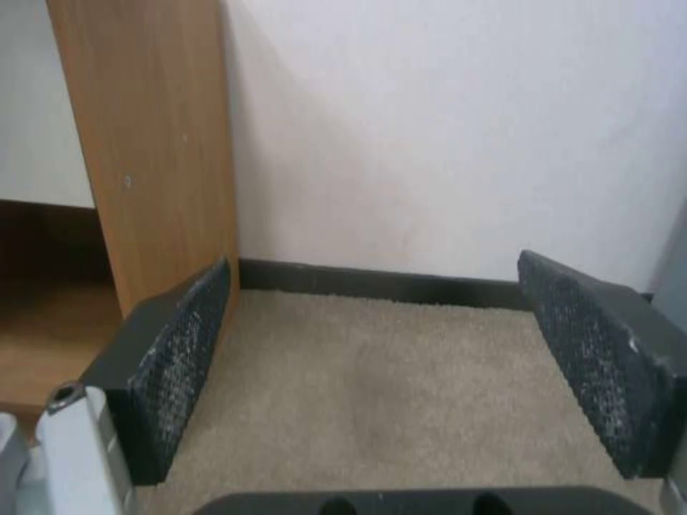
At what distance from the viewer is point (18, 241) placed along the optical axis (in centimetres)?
64.1

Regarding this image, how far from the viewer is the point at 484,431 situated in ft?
1.748

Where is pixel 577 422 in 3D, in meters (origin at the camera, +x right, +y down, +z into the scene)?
(0.381, 0.201, 0.560)

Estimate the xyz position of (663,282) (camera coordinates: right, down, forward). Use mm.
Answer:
(645, 37, 695)

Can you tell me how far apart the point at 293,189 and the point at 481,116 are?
0.355 meters

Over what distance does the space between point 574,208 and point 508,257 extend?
13.7 cm

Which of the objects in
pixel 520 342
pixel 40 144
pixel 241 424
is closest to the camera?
pixel 40 144

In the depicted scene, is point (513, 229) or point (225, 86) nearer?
point (225, 86)

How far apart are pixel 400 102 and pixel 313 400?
40.3cm

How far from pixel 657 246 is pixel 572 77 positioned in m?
0.348

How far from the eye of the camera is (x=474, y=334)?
2.259 ft

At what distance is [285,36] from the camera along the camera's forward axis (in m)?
0.568

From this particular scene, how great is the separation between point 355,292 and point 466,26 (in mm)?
420

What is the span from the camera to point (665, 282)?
0.678 m

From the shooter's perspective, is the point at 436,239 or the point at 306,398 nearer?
the point at 306,398

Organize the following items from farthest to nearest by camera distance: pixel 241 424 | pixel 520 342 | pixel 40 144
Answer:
pixel 520 342 > pixel 241 424 > pixel 40 144

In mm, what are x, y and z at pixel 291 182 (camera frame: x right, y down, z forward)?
(-100, -108, 661)

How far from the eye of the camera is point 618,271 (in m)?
0.722

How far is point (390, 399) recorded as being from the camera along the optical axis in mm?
563

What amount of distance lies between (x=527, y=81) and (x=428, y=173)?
0.197 m

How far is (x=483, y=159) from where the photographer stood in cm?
63.7

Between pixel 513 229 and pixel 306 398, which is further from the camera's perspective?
pixel 513 229

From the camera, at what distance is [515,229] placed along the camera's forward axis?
688 mm
